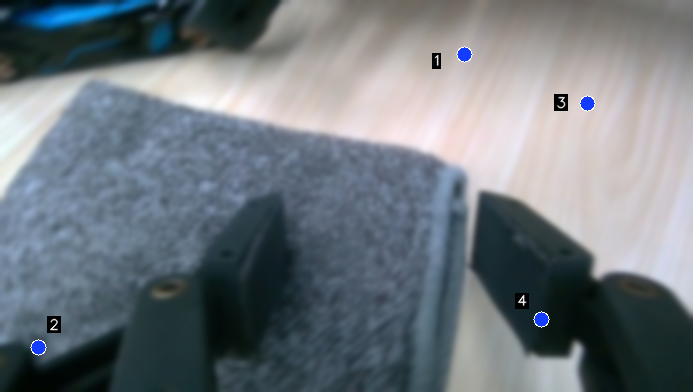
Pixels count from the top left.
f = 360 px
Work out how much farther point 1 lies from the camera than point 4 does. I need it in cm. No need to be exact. 10 centimetres
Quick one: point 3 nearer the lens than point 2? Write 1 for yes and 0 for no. 0
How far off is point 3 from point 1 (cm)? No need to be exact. 6 centimetres
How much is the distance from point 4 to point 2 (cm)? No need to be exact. 12 centimetres
